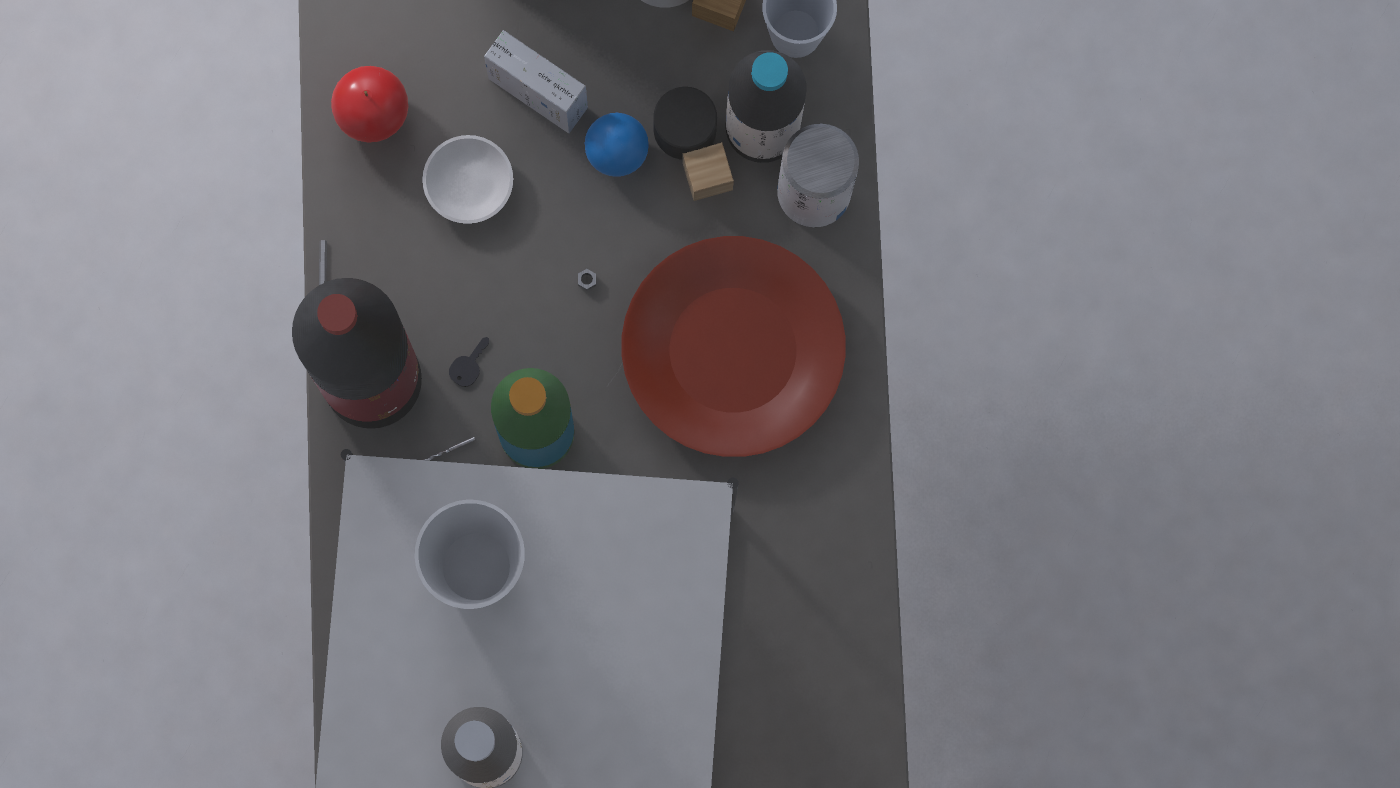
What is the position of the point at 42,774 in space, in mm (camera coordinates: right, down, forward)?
(-731, 423, 3508)

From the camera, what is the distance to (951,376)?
3595 mm

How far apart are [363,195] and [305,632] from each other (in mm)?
860

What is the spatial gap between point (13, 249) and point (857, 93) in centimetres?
120.9

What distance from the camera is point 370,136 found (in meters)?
2.782

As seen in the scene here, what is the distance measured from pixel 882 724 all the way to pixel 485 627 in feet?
1.269

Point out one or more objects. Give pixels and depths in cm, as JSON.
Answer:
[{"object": "bottle", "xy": [357, 352], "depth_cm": 252.3}, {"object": "plate", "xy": [733, 346], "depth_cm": 279.3}]

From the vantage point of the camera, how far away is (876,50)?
3657 mm

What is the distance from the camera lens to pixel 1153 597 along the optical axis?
355.6 cm

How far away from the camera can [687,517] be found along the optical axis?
259.1cm

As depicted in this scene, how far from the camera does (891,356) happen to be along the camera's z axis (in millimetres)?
3598

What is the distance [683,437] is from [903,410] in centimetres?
86.4

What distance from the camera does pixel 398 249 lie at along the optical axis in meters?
2.807

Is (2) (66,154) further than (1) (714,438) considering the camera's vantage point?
Yes

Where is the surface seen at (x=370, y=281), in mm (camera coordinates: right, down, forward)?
(-293, -100, 2802)

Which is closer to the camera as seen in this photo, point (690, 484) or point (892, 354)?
point (690, 484)

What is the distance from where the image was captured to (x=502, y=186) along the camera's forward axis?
2809 millimetres

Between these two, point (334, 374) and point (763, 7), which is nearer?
point (334, 374)
